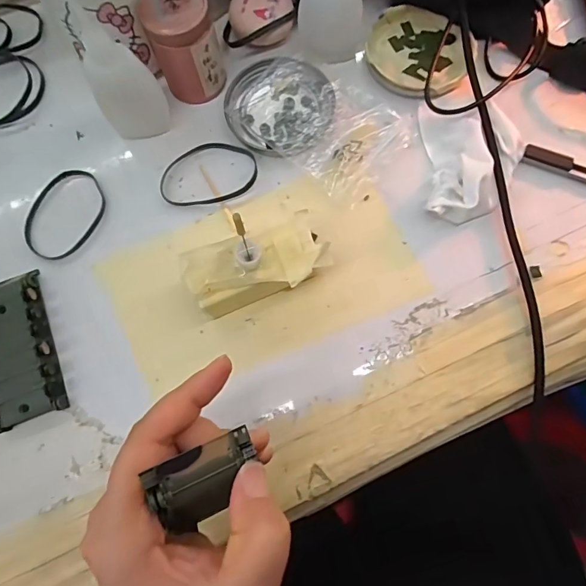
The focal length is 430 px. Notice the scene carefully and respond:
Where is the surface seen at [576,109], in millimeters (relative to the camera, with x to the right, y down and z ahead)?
(208, -135, 313)

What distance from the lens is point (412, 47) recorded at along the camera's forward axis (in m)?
0.334

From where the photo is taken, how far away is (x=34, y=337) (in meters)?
0.274

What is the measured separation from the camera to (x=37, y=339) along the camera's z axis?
0.274 m

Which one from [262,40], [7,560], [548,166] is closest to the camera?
[7,560]

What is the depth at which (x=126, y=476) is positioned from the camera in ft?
0.543

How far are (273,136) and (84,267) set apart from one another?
6.36 inches

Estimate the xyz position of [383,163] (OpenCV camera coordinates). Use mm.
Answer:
(64, -91, 303)

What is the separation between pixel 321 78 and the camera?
0.320 meters

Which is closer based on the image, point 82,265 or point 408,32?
point 82,265

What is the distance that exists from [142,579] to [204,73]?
11.67 inches

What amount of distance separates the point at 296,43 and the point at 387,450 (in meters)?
0.289

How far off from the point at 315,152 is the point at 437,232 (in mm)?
100

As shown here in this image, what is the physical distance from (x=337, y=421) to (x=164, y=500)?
0.125 m

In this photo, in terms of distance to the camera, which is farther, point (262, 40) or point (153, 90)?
point (262, 40)

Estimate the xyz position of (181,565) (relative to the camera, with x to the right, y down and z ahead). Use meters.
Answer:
(-0.042, 0.102, 0.164)

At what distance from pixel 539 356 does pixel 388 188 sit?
0.145m

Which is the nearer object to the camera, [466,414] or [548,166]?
[466,414]

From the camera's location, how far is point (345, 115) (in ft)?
1.009

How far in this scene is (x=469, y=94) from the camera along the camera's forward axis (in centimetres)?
31.0

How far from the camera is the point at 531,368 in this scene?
26.4 cm

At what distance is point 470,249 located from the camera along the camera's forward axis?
0.953ft

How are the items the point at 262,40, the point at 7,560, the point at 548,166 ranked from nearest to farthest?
the point at 7,560
the point at 548,166
the point at 262,40
